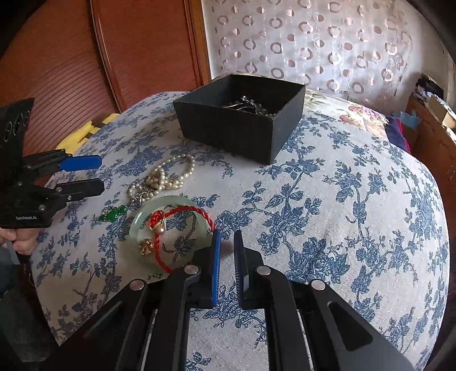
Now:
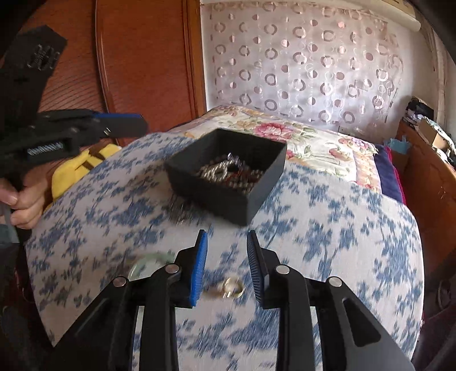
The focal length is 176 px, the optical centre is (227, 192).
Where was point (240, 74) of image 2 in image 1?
[244, 43]
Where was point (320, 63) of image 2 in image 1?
[327, 33]
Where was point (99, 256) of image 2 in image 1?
[99, 212]
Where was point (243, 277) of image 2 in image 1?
[271, 219]
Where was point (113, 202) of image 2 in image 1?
[117, 156]
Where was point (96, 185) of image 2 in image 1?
[99, 145]
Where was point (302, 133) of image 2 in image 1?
[311, 98]
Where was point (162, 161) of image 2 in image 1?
[170, 112]
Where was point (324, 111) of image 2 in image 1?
[332, 80]
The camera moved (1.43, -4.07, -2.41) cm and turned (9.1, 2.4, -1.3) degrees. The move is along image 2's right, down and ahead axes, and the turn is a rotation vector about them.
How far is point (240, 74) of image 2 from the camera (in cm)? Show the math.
Match in image 1: (244, 43)
Lens distortion: too large to triangulate
Depth ~ 178.4 cm
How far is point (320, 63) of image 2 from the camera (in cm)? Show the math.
Match in image 1: (327, 33)
Lens distortion: too large to triangulate
Depth ~ 128.2 cm
